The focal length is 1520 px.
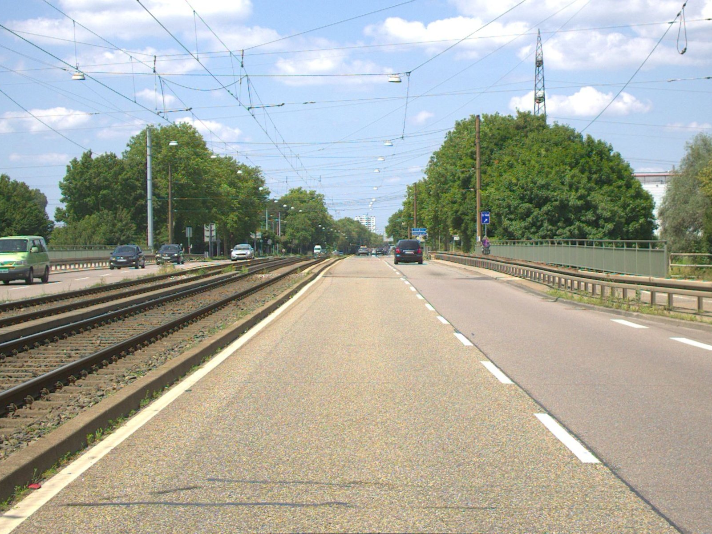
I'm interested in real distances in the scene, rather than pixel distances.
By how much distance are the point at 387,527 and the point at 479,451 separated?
2884 millimetres

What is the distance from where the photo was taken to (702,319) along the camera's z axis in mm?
28575

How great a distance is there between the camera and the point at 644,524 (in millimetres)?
8050

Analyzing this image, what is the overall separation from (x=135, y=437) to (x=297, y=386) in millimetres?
4185

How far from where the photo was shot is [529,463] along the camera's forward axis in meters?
10.2

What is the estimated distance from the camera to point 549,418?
1281 centimetres

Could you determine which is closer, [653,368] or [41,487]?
[41,487]

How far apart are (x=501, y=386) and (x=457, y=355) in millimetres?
3906

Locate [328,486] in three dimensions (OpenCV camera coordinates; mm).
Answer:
(-166, 1328, 9284)

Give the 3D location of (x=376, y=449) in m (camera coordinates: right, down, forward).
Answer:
(0.14, 1.29, 10.88)

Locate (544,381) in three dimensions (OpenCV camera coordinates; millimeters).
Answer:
(2033, 1226, 16416)

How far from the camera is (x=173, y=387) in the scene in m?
14.9

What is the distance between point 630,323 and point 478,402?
15.0 m

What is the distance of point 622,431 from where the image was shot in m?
12.1

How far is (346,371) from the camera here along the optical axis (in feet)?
56.9

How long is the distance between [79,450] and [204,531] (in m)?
2.69

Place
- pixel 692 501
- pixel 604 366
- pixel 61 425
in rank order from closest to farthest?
pixel 692 501 < pixel 61 425 < pixel 604 366

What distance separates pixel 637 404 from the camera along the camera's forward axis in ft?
46.5

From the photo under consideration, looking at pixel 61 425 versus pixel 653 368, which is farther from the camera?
pixel 653 368

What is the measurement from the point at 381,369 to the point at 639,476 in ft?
26.6

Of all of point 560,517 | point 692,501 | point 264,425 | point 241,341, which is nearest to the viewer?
point 560,517

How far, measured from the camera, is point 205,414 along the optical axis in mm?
12904

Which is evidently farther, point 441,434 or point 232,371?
point 232,371
